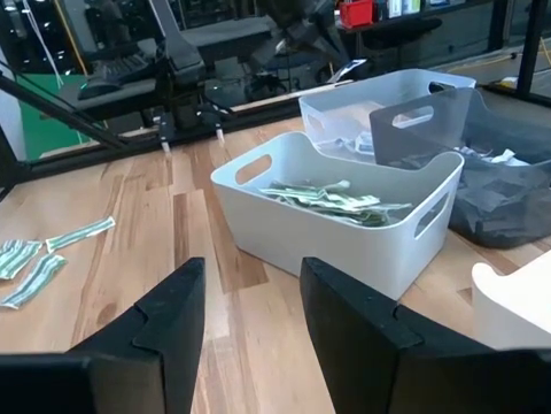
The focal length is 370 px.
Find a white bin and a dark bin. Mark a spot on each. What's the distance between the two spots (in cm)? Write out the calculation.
White bin: at (282, 234), depth ≈ 32.0 cm
Dark bin: at (518, 205), depth ≈ 31.5 cm
Gap across the image ≈ 20.2 cm
Depth gap = 32.0 - 31.5 = 0.5 cm
Distance = sqrt(gap across the image^2 + depth gap^2) = sqrt(20.2^2 + 0.5^2) = 20.2 cm
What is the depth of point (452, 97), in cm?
45.7
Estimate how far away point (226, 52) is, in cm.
109.1
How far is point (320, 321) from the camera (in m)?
0.089
